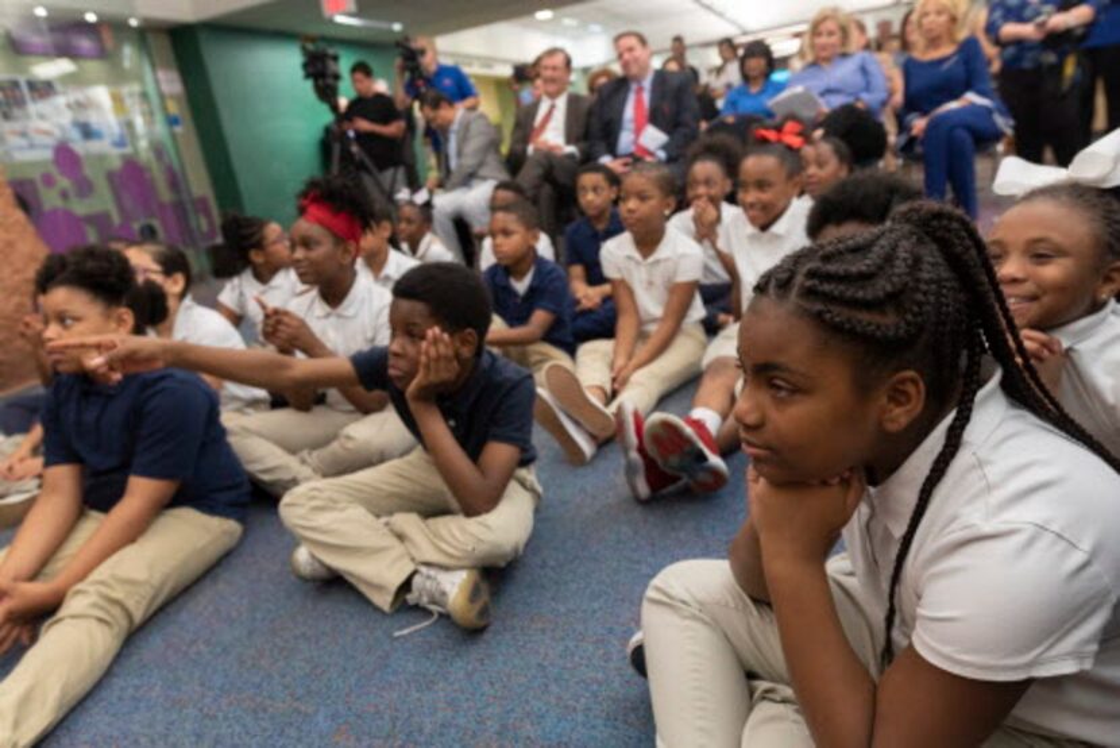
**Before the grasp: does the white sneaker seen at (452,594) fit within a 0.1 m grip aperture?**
yes

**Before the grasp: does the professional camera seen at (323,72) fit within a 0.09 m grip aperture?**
no

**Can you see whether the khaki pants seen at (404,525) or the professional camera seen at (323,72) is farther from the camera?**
The farther one is the professional camera.

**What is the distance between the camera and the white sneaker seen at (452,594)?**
Looks like 155.6 cm.

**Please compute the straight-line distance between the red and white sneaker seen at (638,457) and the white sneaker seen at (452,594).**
Somewhere around 51.5 cm.

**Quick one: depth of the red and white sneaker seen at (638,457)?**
Depth: 186.9 cm.

